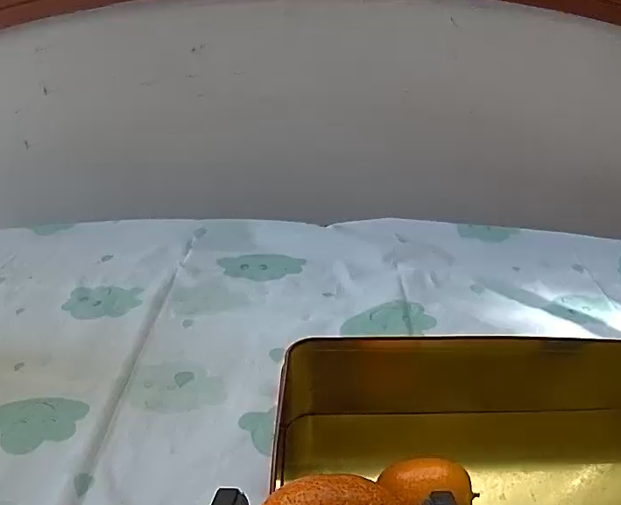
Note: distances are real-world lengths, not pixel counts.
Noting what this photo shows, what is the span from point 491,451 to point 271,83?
45.0 cm

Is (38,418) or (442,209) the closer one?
(38,418)

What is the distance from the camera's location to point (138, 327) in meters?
0.341

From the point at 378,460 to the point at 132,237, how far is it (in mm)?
315

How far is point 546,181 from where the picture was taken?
58.1 cm

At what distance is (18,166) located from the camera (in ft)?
2.027

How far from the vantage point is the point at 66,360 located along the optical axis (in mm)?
310

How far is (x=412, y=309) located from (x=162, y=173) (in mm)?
375

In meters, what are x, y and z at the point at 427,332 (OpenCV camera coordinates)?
(0.075, 0.050, 0.335)

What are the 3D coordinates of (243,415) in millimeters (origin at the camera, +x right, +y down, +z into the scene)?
(-36, 83, 269)

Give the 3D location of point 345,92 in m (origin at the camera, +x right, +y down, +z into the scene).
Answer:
(0.036, -0.174, 0.565)

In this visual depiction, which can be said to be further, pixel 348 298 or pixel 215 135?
pixel 215 135

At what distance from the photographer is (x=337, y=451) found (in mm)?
244

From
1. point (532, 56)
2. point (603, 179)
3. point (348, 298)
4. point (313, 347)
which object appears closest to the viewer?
point (313, 347)

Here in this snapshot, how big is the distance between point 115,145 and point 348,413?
472 mm

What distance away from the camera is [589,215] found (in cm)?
59.2

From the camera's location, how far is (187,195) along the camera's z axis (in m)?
0.624

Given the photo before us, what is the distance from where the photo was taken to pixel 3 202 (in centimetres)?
64.0

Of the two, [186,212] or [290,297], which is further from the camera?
[186,212]

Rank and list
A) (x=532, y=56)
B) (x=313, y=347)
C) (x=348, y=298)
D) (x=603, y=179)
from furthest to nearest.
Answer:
(x=603, y=179) → (x=532, y=56) → (x=348, y=298) → (x=313, y=347)

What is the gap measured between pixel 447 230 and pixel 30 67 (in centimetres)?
51.3

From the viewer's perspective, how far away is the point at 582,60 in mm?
520

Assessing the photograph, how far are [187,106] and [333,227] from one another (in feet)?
0.786
